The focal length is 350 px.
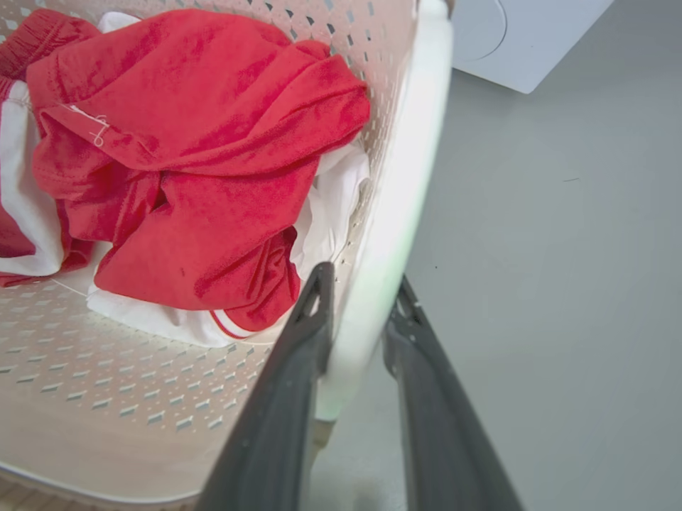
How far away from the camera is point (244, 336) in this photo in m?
0.23

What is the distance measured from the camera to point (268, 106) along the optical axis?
20.1cm

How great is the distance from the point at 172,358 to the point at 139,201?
0.10 meters

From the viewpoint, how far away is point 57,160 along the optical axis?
0.21 meters

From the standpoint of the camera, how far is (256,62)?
20.5 cm

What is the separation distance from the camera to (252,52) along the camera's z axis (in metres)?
0.20

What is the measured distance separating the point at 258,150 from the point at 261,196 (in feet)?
0.09

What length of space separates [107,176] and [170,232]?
5.9 cm

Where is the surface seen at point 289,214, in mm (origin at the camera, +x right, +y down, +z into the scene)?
(-30, -24, 205)

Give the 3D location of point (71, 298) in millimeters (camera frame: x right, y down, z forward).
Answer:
(-194, 31, 250)

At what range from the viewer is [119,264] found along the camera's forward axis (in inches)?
8.56

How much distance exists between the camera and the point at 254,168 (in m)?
0.20

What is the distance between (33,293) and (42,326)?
3.6 cm

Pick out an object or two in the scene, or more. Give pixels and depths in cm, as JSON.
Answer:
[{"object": "basket wall", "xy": [4, 355], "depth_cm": 19.6}]

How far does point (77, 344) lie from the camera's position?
0.22m
